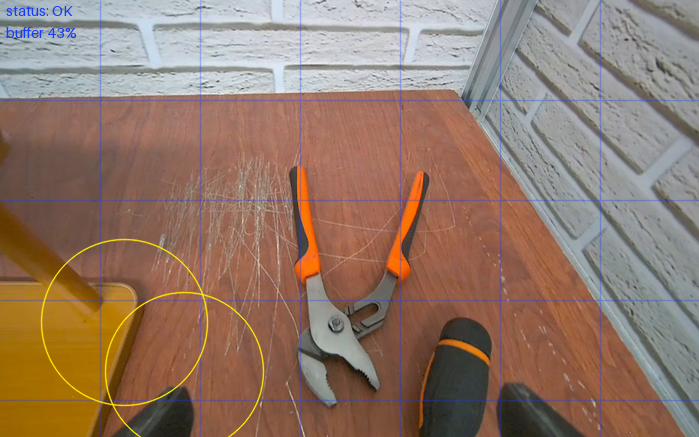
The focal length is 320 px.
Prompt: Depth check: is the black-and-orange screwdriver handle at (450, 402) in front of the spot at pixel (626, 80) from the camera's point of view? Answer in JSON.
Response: {"value": true}

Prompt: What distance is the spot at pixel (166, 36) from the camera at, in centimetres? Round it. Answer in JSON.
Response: {"value_cm": 35}

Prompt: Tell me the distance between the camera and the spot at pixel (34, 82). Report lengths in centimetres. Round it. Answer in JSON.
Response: {"value_cm": 35}

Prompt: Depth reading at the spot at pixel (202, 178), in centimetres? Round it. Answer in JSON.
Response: {"value_cm": 30}

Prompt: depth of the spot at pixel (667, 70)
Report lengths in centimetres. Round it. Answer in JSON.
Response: {"value_cm": 24}

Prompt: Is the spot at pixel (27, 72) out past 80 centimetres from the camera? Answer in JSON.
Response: {"value": false}

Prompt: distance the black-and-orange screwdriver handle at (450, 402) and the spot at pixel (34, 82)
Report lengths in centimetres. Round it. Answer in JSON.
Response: {"value_cm": 49}

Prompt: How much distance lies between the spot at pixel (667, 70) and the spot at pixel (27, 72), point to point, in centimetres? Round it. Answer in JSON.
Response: {"value_cm": 58}

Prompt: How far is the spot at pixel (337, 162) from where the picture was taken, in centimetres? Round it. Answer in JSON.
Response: {"value_cm": 34}

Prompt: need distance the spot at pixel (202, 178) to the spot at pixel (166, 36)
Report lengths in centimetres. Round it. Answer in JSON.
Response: {"value_cm": 17}

